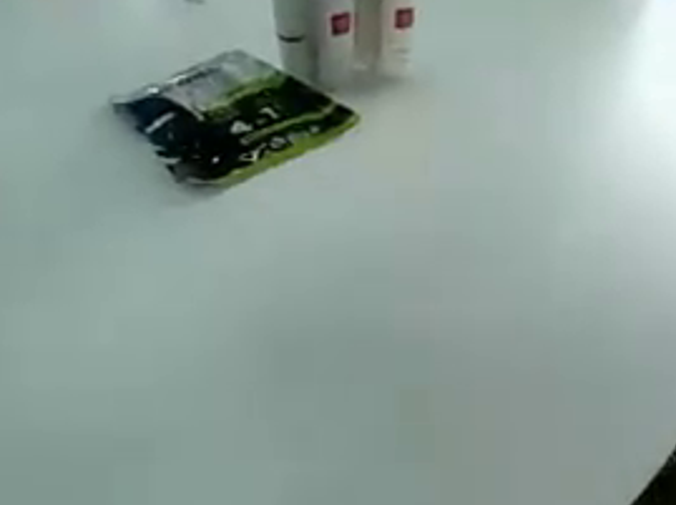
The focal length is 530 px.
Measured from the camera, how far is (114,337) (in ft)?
0.704

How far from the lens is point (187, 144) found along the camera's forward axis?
1.027 ft

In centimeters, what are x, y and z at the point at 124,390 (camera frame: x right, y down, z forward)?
(-8.6, 5.4, 19.6)

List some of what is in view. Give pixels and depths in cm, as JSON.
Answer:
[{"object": "counter", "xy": [476, 282], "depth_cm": 23.5}]

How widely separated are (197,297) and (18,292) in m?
0.099

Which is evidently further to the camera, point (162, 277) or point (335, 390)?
point (162, 277)

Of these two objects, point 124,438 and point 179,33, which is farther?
point 179,33

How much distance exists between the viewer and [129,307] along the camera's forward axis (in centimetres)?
22.7

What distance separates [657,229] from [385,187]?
159 mm

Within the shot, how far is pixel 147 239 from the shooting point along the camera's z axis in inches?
10.16

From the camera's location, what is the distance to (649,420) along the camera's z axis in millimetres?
184

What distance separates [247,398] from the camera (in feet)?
0.638

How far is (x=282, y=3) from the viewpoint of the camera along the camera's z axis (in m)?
0.334

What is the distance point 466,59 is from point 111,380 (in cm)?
35.5

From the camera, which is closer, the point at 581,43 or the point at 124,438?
the point at 124,438

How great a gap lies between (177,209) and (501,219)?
0.555ft

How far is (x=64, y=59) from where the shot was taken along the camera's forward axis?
0.453 m

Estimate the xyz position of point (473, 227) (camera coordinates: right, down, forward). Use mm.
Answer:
(68, -14, 261)
